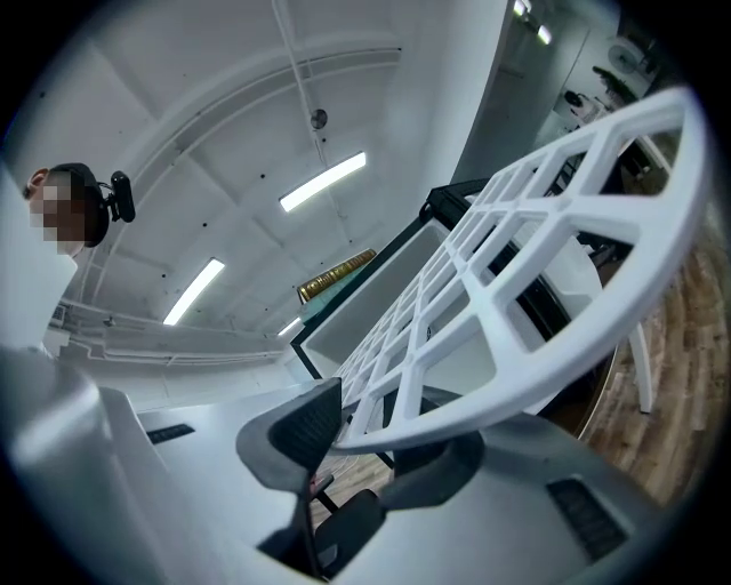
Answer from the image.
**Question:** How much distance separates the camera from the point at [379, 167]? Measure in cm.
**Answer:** 300.2

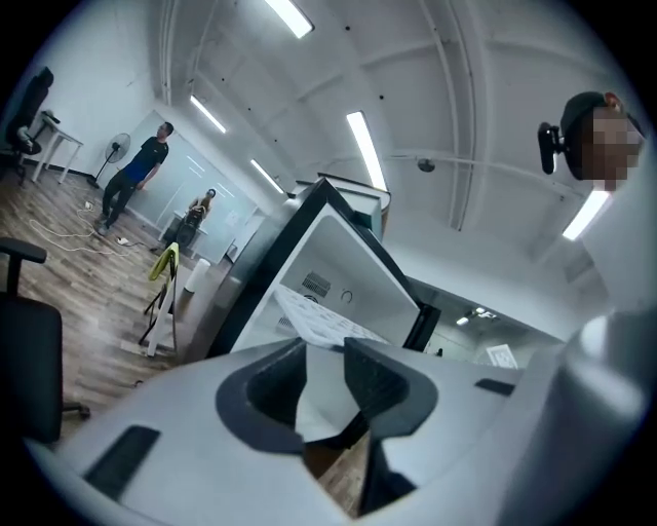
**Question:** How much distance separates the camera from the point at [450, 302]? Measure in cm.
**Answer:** 342.6

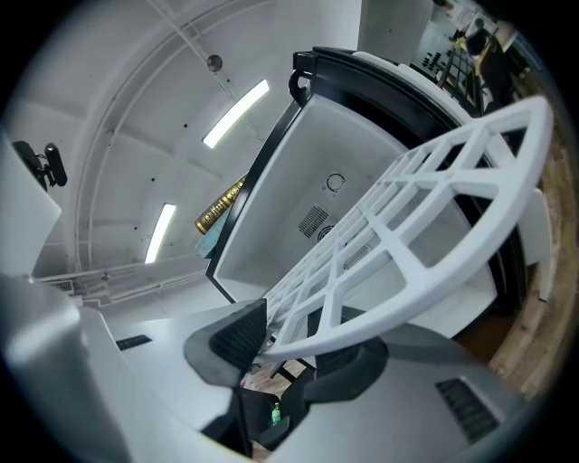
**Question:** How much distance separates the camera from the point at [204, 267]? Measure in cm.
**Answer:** 347.2

